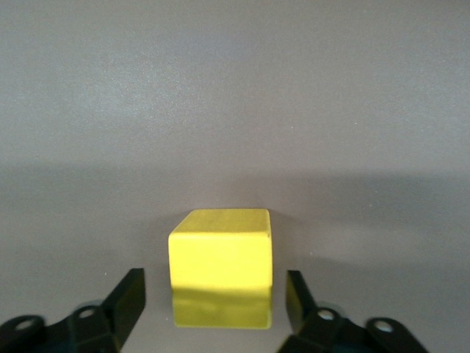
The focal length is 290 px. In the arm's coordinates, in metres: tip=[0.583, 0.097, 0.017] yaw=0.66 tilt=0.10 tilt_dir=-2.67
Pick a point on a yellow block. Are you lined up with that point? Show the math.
Yellow block: at (221, 266)
Spot straight below the gripper: (218, 281)
Offset right in the image: about 0.006 m
Offset up in the image: about 0.021 m
Image right, in the arm's axes = (cos(yaw), sin(yaw)) = (cos(0.66), sin(0.66)) = (0.790, 0.613)
Image up, in the arm's axes = (-sin(yaw), cos(yaw)) = (-0.613, 0.790)
Move = offset right * image right + offset up * image up = 0.006 * (0.790, 0.613) + 0.021 * (-0.613, 0.790) = (-0.008, 0.020) m
Target = tip + move = (0.583, 0.097) + (-0.008, 0.020) = (0.575, 0.117) m
Length of the move = sqrt((-0.008)^2 + 0.020^2) = 0.022 m
Lined up (within 0.02 m)? 0.022 >= 0.02, so no
